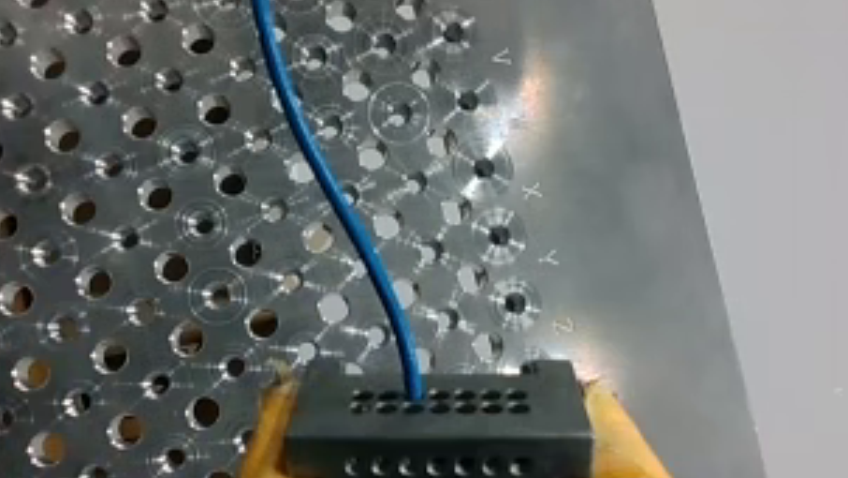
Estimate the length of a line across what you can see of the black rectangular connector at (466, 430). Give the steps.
Actual size ≈ 3.8 cm
Endpoints: (287, 433), (587, 429)
Size in pixels = √((587 − 287)² + (433 − 429)²) = 300 px
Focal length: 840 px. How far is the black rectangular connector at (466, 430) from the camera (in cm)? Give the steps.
Distance from the camera = focal length × actual size ÷ size in pixels = 840 × 3.8 ÷ 300 = 10.6 cm
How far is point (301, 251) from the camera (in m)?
0.23
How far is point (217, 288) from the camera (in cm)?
22.9
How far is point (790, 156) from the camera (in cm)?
26.2
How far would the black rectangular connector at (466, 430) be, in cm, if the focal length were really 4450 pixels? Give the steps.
Distance from the camera = focal length × actual size ÷ size in pixels = 4450 × 3.8 ÷ 300 = 56.4 cm
